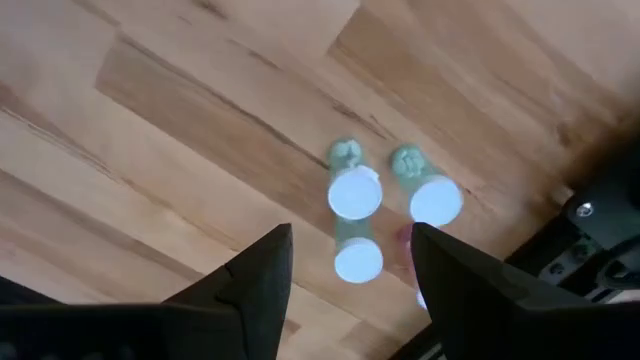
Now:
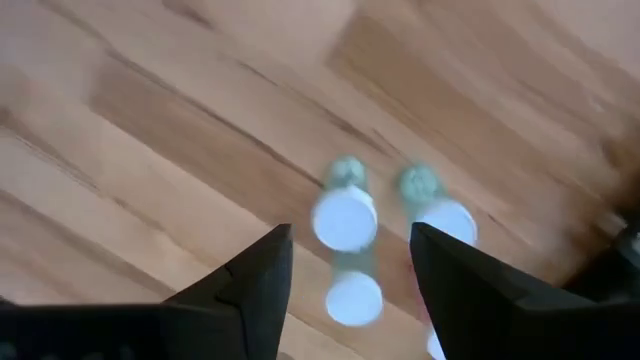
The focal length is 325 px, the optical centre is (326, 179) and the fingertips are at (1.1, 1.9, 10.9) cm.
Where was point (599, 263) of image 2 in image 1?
[550, 227]
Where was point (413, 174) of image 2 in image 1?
[404, 154]
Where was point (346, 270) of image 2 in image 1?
[353, 236]
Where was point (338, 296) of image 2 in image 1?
[346, 257]
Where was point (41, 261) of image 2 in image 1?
[46, 240]
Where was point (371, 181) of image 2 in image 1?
[367, 159]
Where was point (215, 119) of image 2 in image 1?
[225, 104]
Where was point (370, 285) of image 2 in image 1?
[373, 248]
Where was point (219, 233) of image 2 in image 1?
[227, 210]
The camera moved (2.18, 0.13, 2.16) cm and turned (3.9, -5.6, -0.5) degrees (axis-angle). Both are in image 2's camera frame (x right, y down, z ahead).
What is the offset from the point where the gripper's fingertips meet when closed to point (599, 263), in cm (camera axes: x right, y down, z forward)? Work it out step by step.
Same point in image 1: (550, 227)
Lens distortion: small
Without the rotation = (550, 227) rotated by (-3.9, 5.6, 0.5) degrees = (603, 257)
Parallax in y = 257 - 263 = -6 px, too small to triangulate
Depth ≈ 19.2 cm
Right of the camera ≈ 16.4 cm
Down from the camera ≈ 5.1 cm
From the fingertips = (right, down, depth) - fingertips = (16.4, 5.1, 19.2) - (1.1, 1.9, 10.9) = (15.3, 3.2, 8.3) cm
If I closed now, would that point be between the fingertips? no
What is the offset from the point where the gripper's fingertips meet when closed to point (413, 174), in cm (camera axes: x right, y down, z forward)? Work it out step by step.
Same point in image 1: (404, 154)
Lens distortion: small
Without the rotation = (404, 154) rotated by (-3.9, 5.6, 0.5) degrees = (438, 177)
Parallax in x = 438 - 413 = 25 px
Pixels from centre = 438 - 326 = 112 px
Depth = (focal length * move right - pixels from centre * move ahead) / parallax = (325 * 2.18 - 112 * 2.16) / 25 = (708.5 - 241.92) / 25 = 466.58 / 25 = 18.7 cm
Right of the camera = (x - centre x) * depth / focal length = (413 - 326) * 18.7 / 325 = 5.0 cm
Down from the camera = (y - centre y) * depth / focal length = (174 - 179) * 18.7 / 325 = -0.3 cm
From the fingertips = (right, down, depth) - fingertips = (5.0, -0.3, 18.7) - (1.1, 1.9, 10.9) = (3.9, -2.2, 7.8) cm
If I closed now, would that point be between the fingertips? no
